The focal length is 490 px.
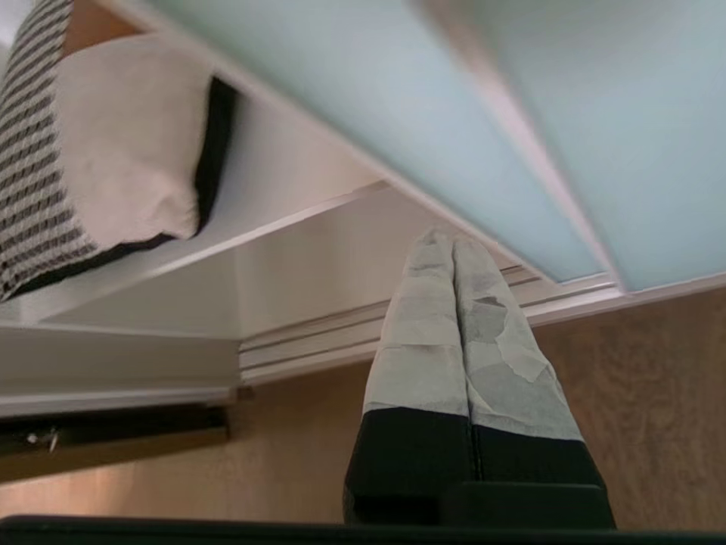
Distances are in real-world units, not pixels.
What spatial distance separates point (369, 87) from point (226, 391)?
1.014 meters

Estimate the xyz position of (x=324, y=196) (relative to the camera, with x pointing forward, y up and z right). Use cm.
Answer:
(48.3, 7.5, -3.7)

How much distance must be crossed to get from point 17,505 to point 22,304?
123.7cm

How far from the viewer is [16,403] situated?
78.2 cm

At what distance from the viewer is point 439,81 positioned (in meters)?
0.219

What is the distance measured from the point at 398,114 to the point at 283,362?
0.884m

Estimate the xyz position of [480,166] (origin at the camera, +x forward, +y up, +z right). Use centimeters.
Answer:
(31.3, 6.9, 7.7)

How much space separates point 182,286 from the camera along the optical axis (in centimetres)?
103.8

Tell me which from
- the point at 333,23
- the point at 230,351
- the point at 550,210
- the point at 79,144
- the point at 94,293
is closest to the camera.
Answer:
the point at 333,23

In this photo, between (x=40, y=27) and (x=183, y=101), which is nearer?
(x=183, y=101)

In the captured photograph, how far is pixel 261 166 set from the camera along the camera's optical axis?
532mm

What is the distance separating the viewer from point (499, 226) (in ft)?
1.455

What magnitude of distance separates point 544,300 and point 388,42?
69.2 centimetres

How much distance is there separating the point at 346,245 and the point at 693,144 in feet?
2.606

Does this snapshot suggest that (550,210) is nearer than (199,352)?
Yes

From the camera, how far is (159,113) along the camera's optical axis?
477 mm

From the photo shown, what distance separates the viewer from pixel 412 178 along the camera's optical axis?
0.327m

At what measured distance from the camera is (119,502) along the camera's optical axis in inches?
54.02

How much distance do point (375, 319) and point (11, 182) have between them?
0.600 m

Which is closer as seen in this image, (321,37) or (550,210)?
(321,37)

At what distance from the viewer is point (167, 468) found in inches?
50.91

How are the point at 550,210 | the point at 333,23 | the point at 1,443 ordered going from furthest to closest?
1. the point at 1,443
2. the point at 550,210
3. the point at 333,23

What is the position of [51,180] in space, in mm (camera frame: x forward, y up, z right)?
(549, 99, -335)
